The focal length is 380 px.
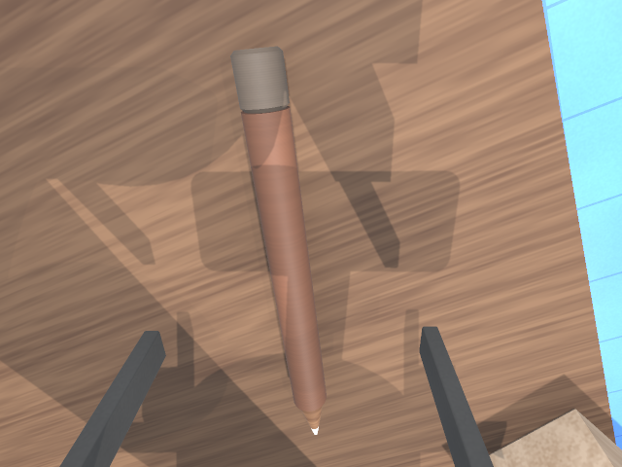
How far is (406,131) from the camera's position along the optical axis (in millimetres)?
97

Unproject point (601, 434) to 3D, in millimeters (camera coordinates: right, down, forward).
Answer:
(111, 77, 139)

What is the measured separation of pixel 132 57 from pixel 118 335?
0.301ft

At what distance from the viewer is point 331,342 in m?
0.131

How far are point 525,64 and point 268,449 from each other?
0.540 ft

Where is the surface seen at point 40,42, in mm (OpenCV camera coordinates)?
(-65, -46, 93)

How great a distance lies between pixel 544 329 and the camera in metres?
0.123

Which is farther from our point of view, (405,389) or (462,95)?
(405,389)

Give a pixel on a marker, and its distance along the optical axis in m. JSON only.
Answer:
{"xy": [282, 218], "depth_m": 0.097}

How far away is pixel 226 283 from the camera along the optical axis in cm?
12.2

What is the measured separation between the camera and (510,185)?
102 mm

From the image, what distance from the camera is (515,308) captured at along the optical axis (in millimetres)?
120

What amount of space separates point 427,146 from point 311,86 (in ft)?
0.111

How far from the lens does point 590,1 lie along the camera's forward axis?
8.2cm

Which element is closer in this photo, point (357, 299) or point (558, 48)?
point (558, 48)

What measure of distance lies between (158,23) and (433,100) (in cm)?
6.9

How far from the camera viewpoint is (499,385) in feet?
0.446

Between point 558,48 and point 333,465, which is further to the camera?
point 333,465
